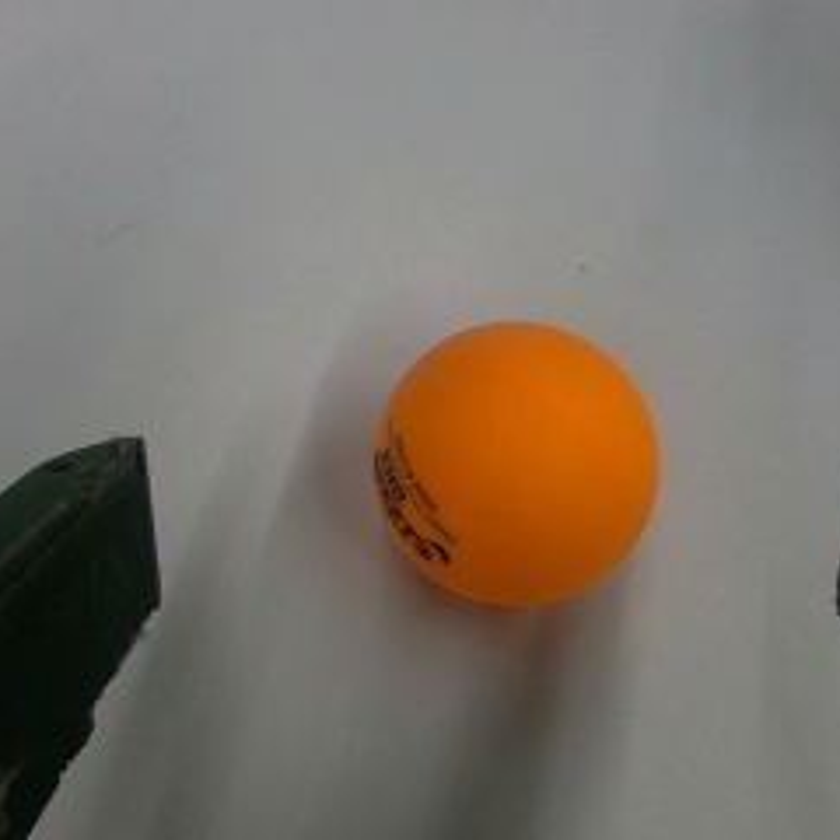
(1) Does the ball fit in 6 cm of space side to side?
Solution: yep
